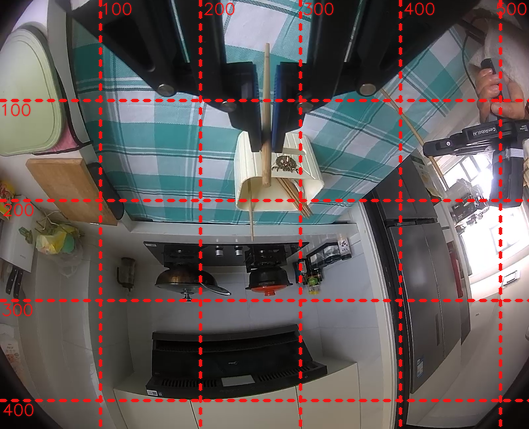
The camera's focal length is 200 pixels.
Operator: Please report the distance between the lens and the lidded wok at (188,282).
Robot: 77.4 centimetres
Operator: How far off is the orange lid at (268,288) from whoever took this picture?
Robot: 95.4 centimetres
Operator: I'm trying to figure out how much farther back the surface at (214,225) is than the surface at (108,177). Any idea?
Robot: 32.1 centimetres
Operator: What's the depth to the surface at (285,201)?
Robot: 47.3 centimetres
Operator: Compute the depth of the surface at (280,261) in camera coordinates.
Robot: 103.0 centimetres
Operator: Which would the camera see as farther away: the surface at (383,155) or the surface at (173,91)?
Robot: the surface at (383,155)
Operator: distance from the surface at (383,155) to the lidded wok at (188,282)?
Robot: 87.4 centimetres
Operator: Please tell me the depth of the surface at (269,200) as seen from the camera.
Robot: 46.5 centimetres
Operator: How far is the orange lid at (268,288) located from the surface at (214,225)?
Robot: 44.9 centimetres
